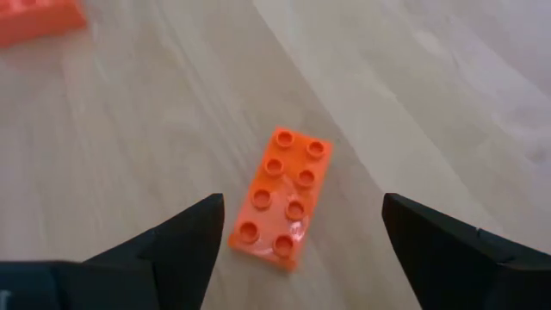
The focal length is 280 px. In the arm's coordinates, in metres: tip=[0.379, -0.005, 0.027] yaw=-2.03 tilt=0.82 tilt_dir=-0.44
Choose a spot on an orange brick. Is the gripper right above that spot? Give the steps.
Orange brick: at (281, 198)
Where the gripper would land: (300, 216)
Gap right in the picture ≈ -0.009 m
Gap up in the picture ≈ 0.009 m
Picture right, in the arm's axes = (cos(yaw), sin(yaw)) = (cos(-2.03), sin(-2.03)) = (-0.443, -0.896)
Picture up, in the arm's axes = (-sin(yaw), cos(yaw)) = (0.896, -0.443)
Move = gap right * picture right + gap up * picture up = -0.009 * (-0.443, -0.896) + 0.009 * (0.896, -0.443) = (0.012, 0.004) m
Target = tip + move = (0.379, -0.005) + (0.012, 0.004) = (0.391, -0.001) m
Length of the move = sqrt(0.012^2 + 0.004^2) = 0.013 m
Lined up (within 0.02 m)? 0.013 < 0.02, so yes
